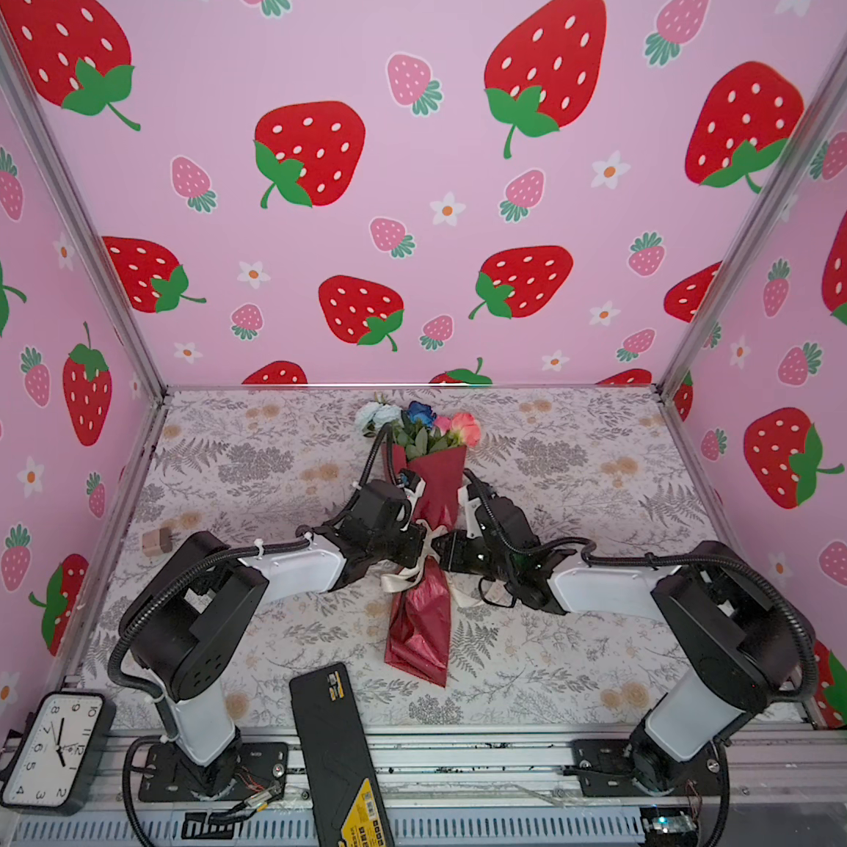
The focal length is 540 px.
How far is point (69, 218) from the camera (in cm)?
92.3
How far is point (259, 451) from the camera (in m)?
1.132
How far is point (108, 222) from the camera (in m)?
0.981
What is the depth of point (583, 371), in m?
1.259
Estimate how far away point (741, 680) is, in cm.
46.2
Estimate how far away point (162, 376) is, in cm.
126.1
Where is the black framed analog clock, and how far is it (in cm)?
(62, 733), 76.3 cm
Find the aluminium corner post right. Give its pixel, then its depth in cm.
(671, 379), 124.2 cm
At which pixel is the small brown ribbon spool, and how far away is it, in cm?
(163, 536), 98.8 cm
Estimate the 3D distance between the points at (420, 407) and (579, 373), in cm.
42.2
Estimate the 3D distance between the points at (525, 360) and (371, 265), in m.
0.429
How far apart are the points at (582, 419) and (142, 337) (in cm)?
98.1
